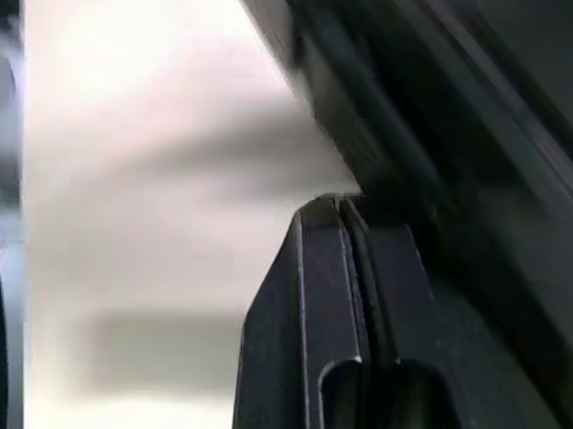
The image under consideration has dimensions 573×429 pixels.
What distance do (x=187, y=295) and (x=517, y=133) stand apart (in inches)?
2.82

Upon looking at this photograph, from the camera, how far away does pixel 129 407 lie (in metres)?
0.102

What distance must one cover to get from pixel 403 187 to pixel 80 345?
7.5 cm

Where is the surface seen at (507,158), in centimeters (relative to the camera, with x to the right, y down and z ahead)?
(2.8, -0.7, 6.3)

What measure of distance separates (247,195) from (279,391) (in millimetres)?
58

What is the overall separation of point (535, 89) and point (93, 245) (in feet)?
0.302

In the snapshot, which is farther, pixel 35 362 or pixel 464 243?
pixel 35 362

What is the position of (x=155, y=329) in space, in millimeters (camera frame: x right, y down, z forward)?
(-27, 24, 105)

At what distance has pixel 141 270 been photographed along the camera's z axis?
11.0 cm

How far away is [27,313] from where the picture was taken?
0.108m

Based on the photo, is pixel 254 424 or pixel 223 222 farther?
pixel 223 222

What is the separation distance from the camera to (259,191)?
10.9 cm

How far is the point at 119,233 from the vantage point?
11.2 centimetres

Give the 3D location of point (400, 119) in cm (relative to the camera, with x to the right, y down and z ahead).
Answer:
(1.6, -1.4, 7.1)

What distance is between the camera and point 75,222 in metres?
0.114

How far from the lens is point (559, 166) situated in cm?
6.2

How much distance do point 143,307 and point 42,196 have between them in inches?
1.46

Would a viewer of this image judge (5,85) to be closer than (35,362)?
No

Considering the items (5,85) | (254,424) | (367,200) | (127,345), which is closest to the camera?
(254,424)

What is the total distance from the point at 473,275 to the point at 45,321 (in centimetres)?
8.8

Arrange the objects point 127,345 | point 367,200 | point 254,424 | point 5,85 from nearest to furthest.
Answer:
point 254,424, point 367,200, point 127,345, point 5,85

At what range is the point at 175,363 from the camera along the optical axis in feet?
0.338

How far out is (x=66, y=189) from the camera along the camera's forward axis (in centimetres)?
11.6
